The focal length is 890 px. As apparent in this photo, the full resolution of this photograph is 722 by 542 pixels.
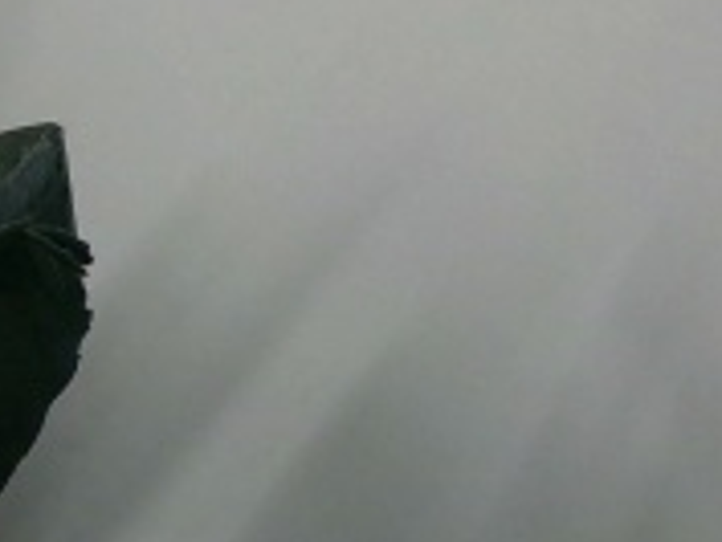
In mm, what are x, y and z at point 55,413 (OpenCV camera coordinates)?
(-47, 22, 138)

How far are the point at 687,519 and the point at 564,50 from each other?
0.090 m

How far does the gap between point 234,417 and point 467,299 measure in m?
0.041

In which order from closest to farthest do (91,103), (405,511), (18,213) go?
1. (18,213)
2. (405,511)
3. (91,103)

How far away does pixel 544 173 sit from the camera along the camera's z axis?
15.5cm

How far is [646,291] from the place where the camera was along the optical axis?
0.141m

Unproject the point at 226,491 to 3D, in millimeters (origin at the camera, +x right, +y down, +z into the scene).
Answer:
(-19, 31, 130)

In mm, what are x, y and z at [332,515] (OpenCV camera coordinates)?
(-4, 34, 127)

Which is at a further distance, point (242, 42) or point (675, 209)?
point (242, 42)

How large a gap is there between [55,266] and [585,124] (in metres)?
0.103

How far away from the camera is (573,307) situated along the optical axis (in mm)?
141

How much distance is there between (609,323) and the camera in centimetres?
13.9

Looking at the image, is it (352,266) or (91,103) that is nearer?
(352,266)

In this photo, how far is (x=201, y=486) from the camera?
0.130m

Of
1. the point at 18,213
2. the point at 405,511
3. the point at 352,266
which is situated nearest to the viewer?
the point at 18,213

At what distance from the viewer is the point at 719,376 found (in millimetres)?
133

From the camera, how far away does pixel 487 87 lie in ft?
0.545

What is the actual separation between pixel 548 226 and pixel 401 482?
0.050m

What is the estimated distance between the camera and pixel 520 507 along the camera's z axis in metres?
0.125

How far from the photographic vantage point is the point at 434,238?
0.149 m

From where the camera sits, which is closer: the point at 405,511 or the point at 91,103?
the point at 405,511

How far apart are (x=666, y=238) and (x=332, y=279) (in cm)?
5.6
